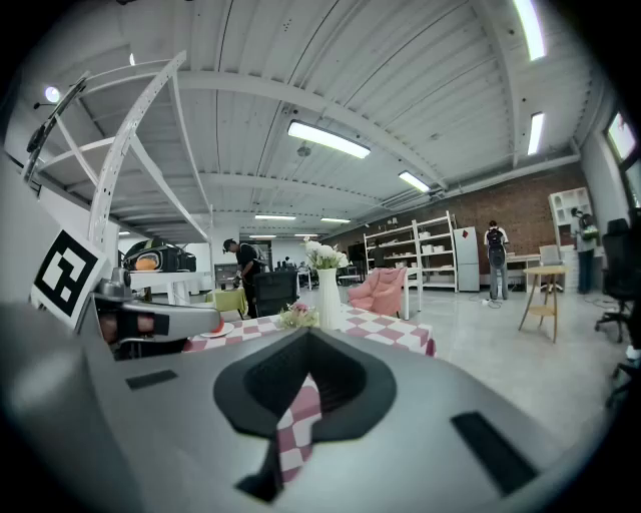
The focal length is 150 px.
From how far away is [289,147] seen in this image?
2100mm

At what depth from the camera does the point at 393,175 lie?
3043 millimetres

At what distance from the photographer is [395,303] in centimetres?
172.2

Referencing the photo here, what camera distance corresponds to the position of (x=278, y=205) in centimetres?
440.1

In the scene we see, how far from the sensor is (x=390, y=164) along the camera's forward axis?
264.0 centimetres

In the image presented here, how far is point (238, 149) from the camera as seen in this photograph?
6.409 feet

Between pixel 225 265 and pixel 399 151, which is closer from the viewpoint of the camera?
pixel 399 151

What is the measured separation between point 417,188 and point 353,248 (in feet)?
10.39

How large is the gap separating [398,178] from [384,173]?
19.84 inches

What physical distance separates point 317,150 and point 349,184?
1491 millimetres

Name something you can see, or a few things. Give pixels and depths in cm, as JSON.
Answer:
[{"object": "shelves", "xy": [426, 250], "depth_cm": 367.1}]

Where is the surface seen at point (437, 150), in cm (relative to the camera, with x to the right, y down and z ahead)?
(234.7, -197.5, 201.6)

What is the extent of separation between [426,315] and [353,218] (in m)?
4.43

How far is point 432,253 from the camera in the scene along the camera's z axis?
3499 millimetres

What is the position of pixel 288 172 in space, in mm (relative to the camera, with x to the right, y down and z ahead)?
(-470, -1679, 2818)

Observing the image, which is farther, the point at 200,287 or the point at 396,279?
the point at 200,287

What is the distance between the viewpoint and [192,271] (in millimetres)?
1518

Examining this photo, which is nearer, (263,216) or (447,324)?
(447,324)
